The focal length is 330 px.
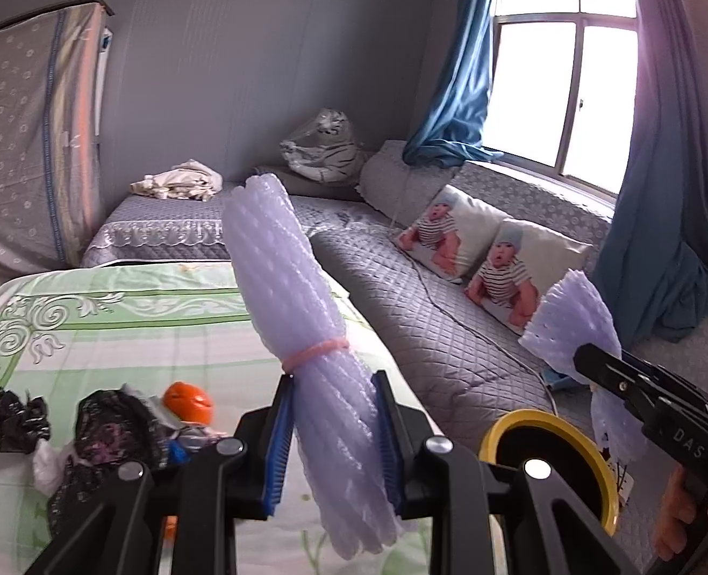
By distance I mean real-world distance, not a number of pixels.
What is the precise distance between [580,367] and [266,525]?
0.910ft

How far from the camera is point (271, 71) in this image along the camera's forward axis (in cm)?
186.3

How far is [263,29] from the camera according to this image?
1677 mm

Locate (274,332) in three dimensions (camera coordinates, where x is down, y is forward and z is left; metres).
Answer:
(0.017, 0.118, 0.029)

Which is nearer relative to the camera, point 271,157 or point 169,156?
point 169,156

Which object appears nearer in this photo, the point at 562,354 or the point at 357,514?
the point at 357,514

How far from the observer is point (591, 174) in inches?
53.46

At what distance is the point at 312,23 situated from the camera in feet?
5.83

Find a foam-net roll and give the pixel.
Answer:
(289, 282)

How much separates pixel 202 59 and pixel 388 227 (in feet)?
5.44

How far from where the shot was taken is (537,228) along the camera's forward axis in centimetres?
105.3

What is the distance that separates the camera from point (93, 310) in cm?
41.6

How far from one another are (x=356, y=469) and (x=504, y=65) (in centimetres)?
246.3

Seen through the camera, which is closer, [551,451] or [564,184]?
[551,451]

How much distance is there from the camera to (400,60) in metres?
2.17

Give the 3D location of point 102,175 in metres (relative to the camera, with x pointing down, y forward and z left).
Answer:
(-0.785, 1.652, 1.666)

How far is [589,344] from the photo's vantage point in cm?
15.9

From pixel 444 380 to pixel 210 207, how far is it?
1339 mm
